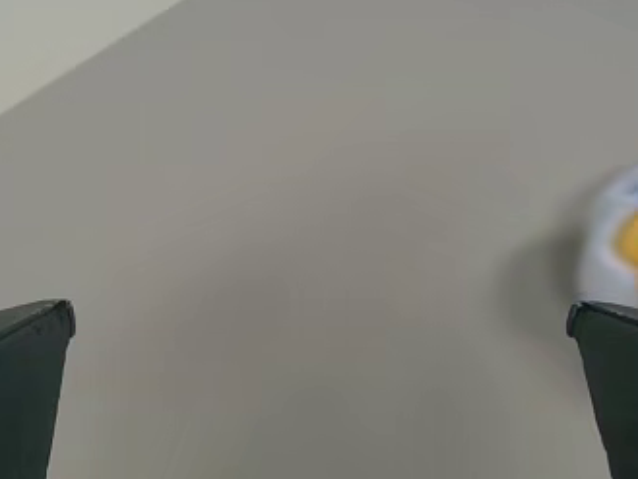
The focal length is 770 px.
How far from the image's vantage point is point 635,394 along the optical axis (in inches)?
3.56

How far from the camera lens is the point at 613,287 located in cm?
20.2

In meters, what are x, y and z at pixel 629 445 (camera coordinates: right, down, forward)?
(0.036, 0.024, 0.091)

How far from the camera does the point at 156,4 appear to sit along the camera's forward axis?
414 millimetres

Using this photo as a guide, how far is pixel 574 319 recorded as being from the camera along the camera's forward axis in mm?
109

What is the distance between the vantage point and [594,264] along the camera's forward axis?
208 mm

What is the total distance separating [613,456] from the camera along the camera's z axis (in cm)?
9.5

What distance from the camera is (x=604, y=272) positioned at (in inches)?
8.08

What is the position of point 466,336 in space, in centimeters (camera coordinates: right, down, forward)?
(4.2, 2.9, 22.5)

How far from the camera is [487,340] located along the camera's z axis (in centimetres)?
22.3

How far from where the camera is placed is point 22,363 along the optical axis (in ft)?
0.265
